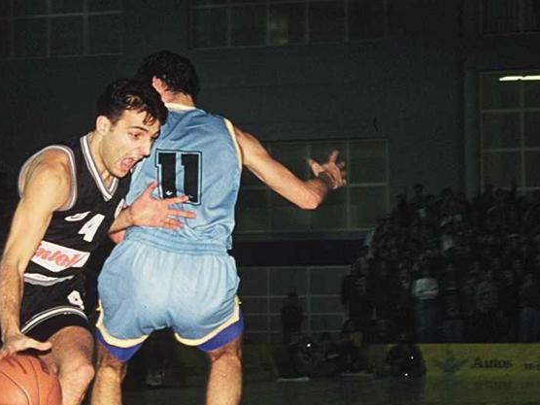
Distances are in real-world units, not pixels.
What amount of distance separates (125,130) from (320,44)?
90.2 feet

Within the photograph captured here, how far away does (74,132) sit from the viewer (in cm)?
3329

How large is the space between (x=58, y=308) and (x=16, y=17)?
30006 millimetres

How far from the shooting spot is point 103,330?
5.43 metres

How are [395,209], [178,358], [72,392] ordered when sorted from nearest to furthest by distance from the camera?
[72,392] → [178,358] → [395,209]

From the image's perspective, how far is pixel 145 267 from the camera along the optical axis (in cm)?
531

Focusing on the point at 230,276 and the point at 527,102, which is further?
the point at 527,102

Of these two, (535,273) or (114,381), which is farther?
(535,273)

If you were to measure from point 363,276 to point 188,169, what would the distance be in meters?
20.2

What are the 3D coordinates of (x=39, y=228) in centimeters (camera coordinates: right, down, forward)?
(-81, 9, 472)

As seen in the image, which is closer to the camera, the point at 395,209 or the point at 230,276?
the point at 230,276

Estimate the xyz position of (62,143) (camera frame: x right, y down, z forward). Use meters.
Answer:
(-0.79, -0.23, 5.13)

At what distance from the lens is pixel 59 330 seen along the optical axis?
16.9ft

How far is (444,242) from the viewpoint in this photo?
25590 millimetres

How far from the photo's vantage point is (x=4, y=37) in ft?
112

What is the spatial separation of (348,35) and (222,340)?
27113 millimetres

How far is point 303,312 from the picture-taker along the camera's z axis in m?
30.8

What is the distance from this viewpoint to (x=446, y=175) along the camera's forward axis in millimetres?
31122

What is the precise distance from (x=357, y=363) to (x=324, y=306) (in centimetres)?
798

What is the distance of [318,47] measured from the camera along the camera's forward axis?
32188 mm

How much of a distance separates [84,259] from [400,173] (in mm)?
26416

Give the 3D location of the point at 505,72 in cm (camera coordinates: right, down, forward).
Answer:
(540, -298, 3129)

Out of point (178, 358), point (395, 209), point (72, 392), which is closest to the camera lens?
point (72, 392)
